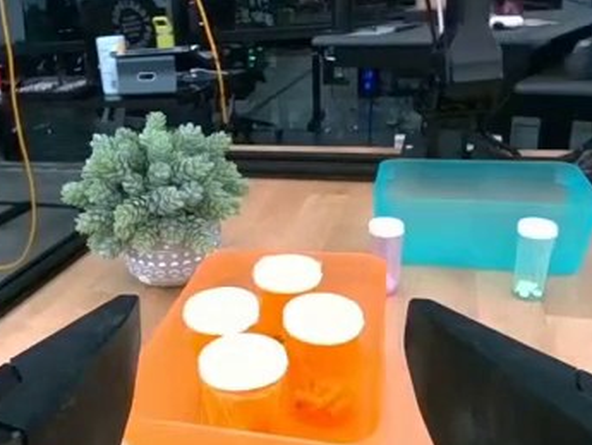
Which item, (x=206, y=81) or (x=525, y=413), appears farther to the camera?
(x=206, y=81)

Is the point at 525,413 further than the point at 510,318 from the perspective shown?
No

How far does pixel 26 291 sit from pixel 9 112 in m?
2.196

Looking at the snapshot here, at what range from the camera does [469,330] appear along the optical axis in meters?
0.091

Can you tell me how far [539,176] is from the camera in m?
0.589

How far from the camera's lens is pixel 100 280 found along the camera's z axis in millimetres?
515

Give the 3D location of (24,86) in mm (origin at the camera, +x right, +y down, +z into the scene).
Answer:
(-1161, -582, 2255)

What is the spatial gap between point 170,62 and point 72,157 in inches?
67.86

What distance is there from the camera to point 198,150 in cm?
46.8

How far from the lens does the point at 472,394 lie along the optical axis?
0.085 metres

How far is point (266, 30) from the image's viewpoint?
3.206 metres

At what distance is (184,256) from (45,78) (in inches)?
86.78

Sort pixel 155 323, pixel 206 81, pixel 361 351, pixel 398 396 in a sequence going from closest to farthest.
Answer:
pixel 361 351, pixel 398 396, pixel 155 323, pixel 206 81

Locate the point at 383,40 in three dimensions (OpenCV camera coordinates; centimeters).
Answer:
(16.9, -36.2, 113.9)

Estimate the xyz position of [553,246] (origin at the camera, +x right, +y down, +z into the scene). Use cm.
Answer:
(21.7, 2.1, 50.2)

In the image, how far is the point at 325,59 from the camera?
1.224 meters

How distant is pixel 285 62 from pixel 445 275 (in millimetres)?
2863

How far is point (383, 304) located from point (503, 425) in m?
0.292

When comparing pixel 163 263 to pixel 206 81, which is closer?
pixel 163 263

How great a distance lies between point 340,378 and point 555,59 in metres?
1.038

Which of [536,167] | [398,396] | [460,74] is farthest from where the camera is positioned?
[460,74]

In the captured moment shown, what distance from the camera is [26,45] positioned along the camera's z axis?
3.238m

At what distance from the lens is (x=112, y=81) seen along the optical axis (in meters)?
2.108
